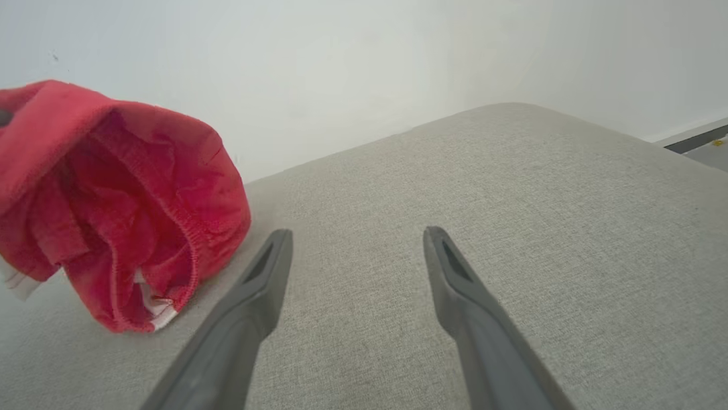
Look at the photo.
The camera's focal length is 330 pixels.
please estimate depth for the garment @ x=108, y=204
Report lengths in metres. 0.215
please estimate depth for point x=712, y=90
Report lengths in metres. 0.723
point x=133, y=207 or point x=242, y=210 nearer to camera point x=133, y=207
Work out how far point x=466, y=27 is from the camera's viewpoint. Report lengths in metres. 0.618
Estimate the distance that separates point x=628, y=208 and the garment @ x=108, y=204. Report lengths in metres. 0.367
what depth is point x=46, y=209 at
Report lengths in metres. 0.196
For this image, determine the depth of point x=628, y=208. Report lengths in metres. 0.240
